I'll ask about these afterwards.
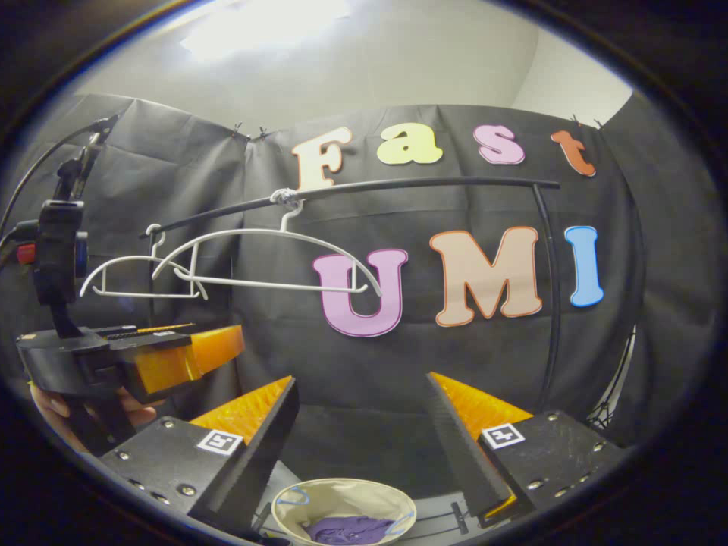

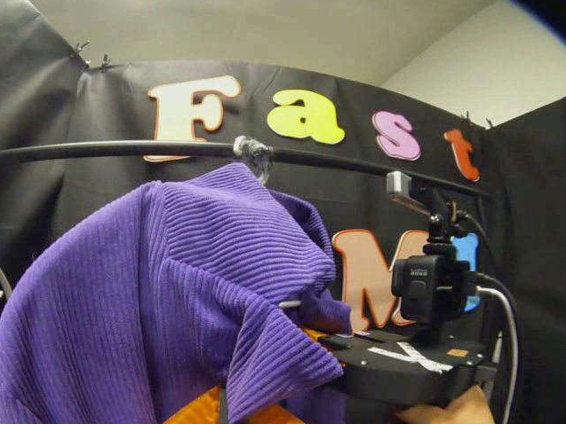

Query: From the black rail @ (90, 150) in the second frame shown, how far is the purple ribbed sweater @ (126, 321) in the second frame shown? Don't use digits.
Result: twenty centimetres
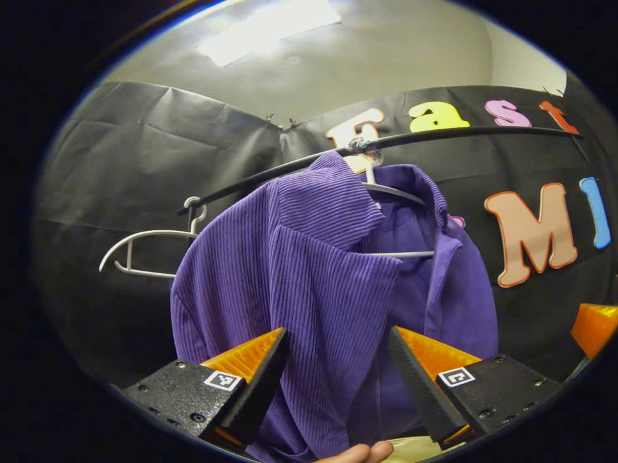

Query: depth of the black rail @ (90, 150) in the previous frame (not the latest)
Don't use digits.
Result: twenty-one centimetres
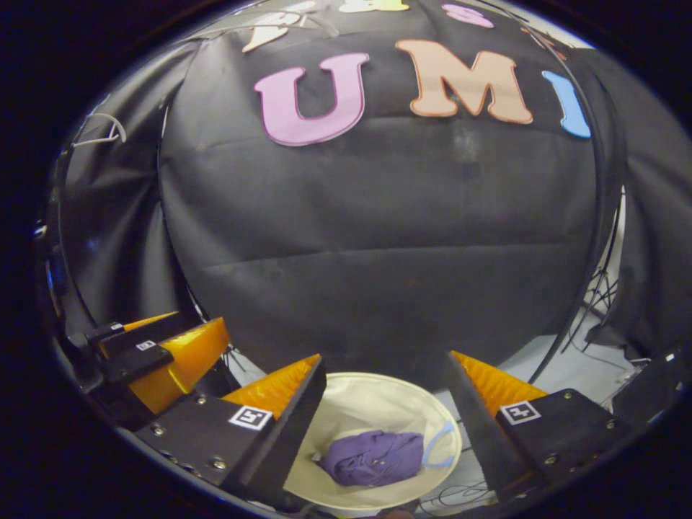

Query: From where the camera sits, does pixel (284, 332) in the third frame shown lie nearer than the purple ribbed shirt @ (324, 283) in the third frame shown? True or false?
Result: true
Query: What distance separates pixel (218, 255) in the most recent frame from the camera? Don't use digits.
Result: fifty-five centimetres
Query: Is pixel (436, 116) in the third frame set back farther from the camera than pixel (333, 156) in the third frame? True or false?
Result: true
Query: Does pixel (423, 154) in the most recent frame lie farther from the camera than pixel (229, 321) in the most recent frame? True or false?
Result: false
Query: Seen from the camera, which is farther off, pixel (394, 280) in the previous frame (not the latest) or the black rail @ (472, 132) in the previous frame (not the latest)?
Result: the black rail @ (472, 132) in the previous frame (not the latest)
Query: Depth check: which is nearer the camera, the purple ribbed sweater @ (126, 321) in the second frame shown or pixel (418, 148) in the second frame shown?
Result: the purple ribbed sweater @ (126, 321) in the second frame shown
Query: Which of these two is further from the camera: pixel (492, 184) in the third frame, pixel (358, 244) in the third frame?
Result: pixel (492, 184) in the third frame
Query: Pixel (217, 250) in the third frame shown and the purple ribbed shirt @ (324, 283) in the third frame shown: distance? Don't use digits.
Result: nine centimetres
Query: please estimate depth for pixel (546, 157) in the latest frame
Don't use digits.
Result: thirty-seven centimetres
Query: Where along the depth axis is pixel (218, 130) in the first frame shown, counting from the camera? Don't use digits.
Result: seventy-five centimetres
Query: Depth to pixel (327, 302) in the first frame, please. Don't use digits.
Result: seventy-seven centimetres
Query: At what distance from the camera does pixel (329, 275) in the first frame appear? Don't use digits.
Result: seventy-nine centimetres
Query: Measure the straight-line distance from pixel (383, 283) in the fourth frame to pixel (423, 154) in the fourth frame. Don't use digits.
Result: thirty-six centimetres
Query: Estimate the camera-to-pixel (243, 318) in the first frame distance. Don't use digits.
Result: seventy-six centimetres
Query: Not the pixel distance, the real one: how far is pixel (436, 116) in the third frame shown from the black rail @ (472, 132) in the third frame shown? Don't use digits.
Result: fifty-three centimetres
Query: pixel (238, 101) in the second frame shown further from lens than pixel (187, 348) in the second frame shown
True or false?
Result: true
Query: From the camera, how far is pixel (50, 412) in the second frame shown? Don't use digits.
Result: six centimetres
